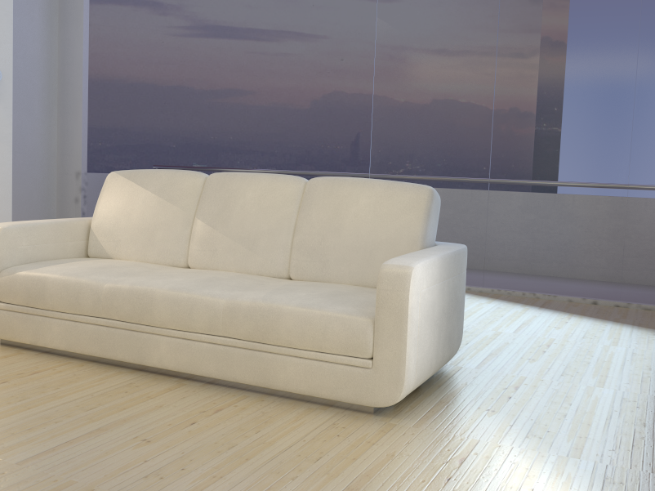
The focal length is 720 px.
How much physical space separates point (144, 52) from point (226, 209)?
25.4 feet

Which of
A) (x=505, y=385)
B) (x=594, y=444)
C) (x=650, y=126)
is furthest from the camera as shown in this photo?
(x=650, y=126)

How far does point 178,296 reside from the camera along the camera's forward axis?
2968mm

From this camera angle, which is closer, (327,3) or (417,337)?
(417,337)

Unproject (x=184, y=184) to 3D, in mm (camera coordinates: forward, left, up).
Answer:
(3726, 736, 315)

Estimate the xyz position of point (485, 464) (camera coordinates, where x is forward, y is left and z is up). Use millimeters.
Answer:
(2236, -486, -673)

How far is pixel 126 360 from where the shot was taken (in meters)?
3.11

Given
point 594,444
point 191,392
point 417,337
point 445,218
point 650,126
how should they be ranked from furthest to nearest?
point 445,218
point 650,126
point 191,392
point 417,337
point 594,444

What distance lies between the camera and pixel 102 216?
3.86 meters

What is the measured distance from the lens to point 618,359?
364cm

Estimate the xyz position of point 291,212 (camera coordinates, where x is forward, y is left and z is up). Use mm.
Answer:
(3435, 168, 159)

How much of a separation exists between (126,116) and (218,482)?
9238mm

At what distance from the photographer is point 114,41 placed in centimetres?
1038

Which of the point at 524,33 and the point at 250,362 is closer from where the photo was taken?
the point at 250,362

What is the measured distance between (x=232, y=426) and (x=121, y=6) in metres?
9.23

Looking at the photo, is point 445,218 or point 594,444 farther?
point 445,218

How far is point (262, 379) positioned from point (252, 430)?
390 mm

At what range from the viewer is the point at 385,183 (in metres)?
3.28

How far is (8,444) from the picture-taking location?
7.41 feet

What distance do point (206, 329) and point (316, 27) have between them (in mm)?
8978

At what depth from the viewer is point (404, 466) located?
7.22ft

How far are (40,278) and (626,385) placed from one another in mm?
2648

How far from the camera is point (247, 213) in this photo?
350cm
